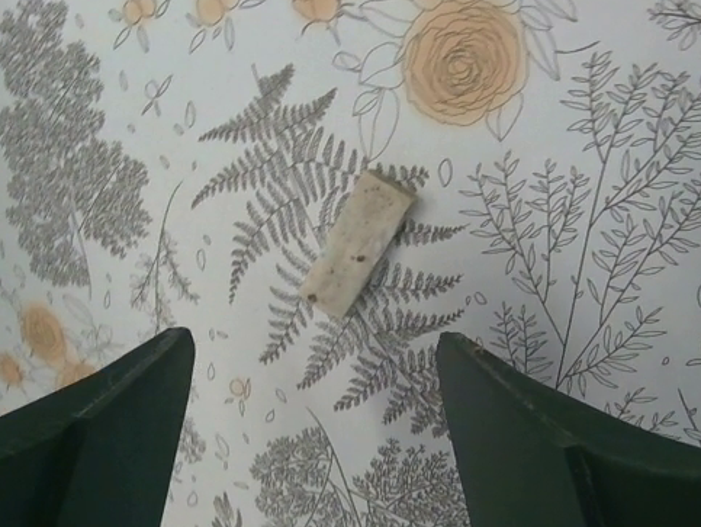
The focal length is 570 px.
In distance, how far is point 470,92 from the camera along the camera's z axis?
19.2 cm

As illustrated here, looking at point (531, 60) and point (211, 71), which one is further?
point (211, 71)

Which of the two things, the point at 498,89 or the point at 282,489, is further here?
the point at 282,489

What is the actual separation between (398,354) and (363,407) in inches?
1.11

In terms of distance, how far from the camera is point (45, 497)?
0.223ft

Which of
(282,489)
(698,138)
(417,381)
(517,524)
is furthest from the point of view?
(282,489)

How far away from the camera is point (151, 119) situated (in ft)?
0.77

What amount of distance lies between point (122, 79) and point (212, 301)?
0.10m

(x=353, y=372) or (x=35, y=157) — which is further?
(x=35, y=157)

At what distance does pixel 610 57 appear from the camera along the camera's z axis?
177mm

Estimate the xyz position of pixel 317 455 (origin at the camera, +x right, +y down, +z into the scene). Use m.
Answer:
(-0.014, 0.082, 0.243)

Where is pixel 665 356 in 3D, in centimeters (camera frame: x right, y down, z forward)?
(10.3, 3.0, 18.9)

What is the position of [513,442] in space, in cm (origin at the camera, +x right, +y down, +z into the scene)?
(2.6, 2.9, 9.3)

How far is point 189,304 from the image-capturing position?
0.25 m

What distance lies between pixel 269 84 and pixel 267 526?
195 millimetres

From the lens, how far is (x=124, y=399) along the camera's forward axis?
0.10 metres

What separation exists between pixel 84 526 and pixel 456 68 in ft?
0.56

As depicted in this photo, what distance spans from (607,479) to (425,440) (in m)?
0.17

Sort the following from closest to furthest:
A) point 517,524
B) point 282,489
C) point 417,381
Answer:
point 517,524 < point 417,381 < point 282,489

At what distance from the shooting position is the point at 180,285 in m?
0.25

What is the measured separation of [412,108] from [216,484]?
191mm

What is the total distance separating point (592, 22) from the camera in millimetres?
177

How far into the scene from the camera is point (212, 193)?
23.3 cm
